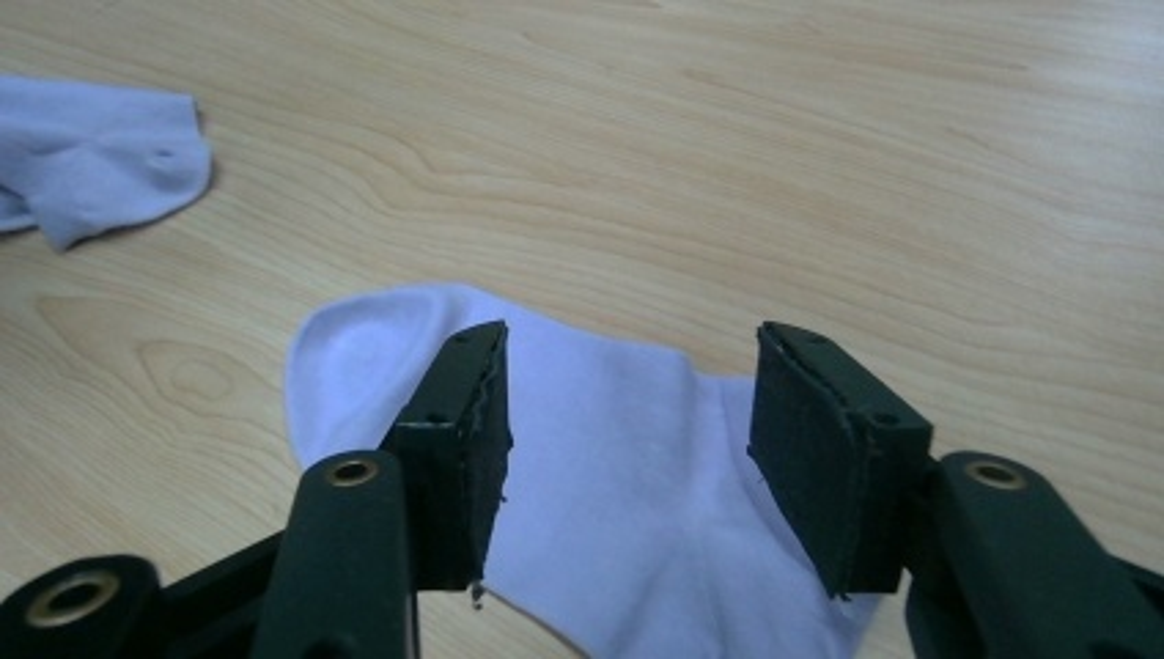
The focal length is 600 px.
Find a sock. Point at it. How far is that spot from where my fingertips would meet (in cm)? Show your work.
Where the fingertips would meet: pixel (628, 363), depth ≈ 11.2 cm
Sock: pixel (649, 556), depth ≈ 15.1 cm
Forward = object depth - fingertip depth = 15.1 - 11.2 = 3.9 cm
Right of the fingertips ≈ 0.8 cm
Down from the fingertips ≈ 5.1 cm
Straight-line distance = √(forward² + right² + down²) = √(3.9² + 0.8² + 5.1²) = 6.5 cm
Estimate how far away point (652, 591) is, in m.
0.146
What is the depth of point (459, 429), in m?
0.073
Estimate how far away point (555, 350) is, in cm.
19.4
